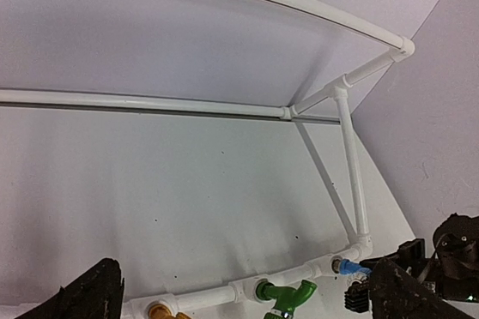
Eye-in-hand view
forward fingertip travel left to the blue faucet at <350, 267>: 21.0 centimeters
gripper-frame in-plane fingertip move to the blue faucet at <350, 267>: 16.0 centimeters to the right / 28.6 centimeters down
